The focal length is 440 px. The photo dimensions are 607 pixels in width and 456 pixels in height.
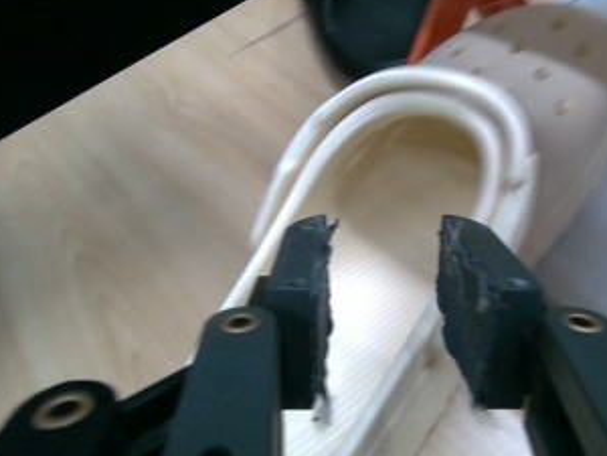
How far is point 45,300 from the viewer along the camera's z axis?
0.890ft

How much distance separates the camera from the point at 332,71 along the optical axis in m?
0.337

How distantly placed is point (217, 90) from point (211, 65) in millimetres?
37

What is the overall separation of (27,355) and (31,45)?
0.936ft

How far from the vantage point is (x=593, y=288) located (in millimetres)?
183

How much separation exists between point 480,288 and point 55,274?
27.5cm

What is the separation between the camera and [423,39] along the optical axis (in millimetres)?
241

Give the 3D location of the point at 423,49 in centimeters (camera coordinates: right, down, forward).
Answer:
(6.8, -10.1, 24.2)

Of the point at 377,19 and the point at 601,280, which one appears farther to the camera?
the point at 377,19

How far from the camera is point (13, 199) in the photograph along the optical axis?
336 mm

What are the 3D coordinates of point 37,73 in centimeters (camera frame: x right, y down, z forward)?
(-23.3, -13.6, 41.2)

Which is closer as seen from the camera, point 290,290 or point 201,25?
point 290,290

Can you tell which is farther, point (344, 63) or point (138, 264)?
point (344, 63)

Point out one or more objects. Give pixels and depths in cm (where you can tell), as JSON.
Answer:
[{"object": "black sandal", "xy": [367, 21], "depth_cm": 32.2}, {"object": "cream clog", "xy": [448, 189]}]

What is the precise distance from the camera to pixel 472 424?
17.3 centimetres

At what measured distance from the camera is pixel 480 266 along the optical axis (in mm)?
76

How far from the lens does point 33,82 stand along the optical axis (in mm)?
410

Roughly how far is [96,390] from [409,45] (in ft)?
0.935
